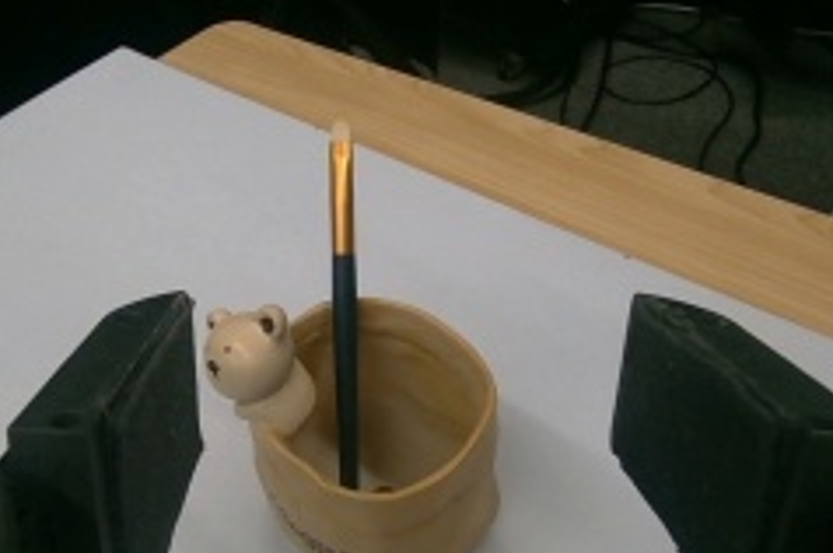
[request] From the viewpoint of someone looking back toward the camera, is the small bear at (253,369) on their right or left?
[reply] right
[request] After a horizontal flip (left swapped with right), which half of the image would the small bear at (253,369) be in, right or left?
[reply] right
